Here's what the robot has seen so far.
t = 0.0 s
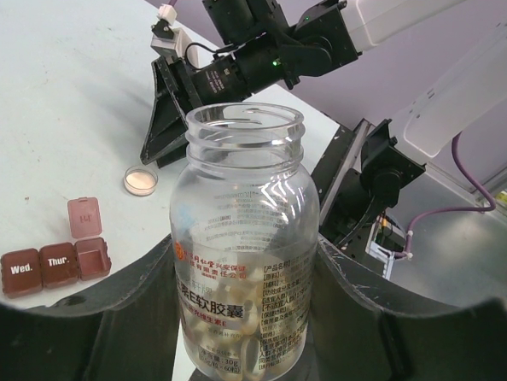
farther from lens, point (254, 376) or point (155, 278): Point (254, 376).
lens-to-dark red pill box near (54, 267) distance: 30.1 cm.
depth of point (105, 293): 8.3 cm.
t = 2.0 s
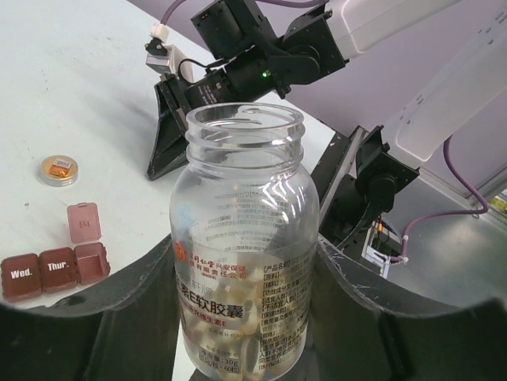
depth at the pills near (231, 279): 9.8 cm.
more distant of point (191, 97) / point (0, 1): Point (0, 1).
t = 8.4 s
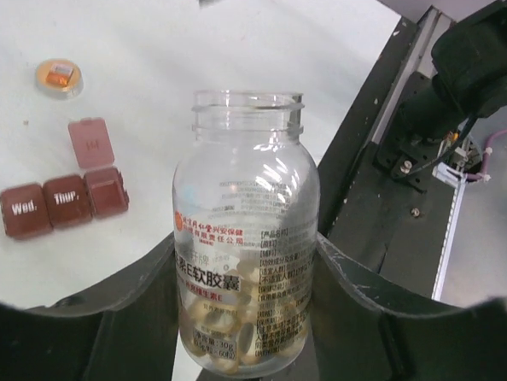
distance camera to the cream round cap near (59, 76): 30.9 cm.
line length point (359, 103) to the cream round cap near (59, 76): 34.9 cm.
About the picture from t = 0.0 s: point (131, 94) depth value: 52.4 cm.
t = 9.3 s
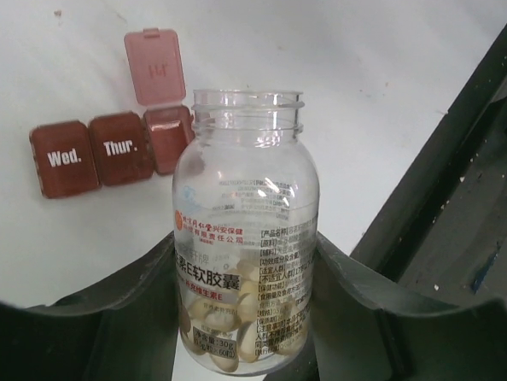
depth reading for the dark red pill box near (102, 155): 17.8 cm.
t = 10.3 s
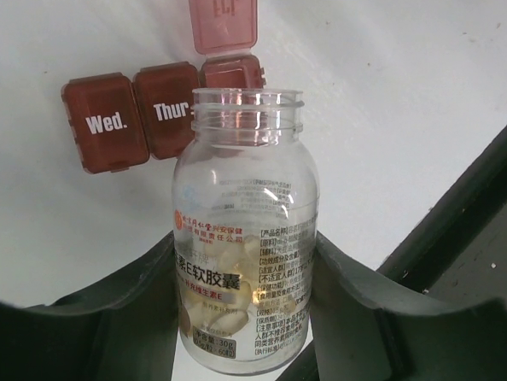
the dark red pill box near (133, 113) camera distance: 14.0 cm.
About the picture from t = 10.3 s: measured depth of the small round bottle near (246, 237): 9.7 cm.
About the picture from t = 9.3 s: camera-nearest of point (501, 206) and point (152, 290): Point (152, 290).
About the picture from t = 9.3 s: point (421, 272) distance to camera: 25.4 cm.
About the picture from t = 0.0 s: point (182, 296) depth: 12.0 cm.
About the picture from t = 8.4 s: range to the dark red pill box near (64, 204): 25.2 cm.
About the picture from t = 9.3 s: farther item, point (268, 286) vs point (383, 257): Point (383, 257).
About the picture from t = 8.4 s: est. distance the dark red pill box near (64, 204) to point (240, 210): 21.0 cm.
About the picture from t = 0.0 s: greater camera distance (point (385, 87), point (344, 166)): Point (385, 87).
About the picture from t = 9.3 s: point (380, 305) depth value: 6.9 cm.
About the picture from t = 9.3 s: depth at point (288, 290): 10.6 cm.
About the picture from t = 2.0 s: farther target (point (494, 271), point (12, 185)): Point (494, 271).
